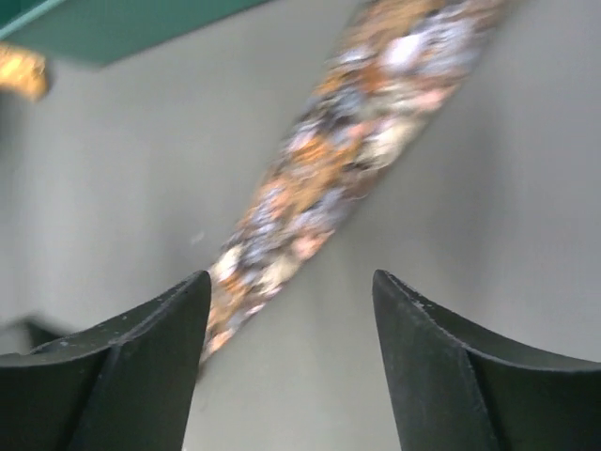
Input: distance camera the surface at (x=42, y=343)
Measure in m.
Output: 0.199 metres
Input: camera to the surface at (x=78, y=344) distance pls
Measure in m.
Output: 0.076 metres
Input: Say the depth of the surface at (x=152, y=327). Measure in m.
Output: 0.088 metres
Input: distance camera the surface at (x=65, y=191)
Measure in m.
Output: 0.374 metres
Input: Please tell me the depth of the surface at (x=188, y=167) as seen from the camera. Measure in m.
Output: 0.278 metres
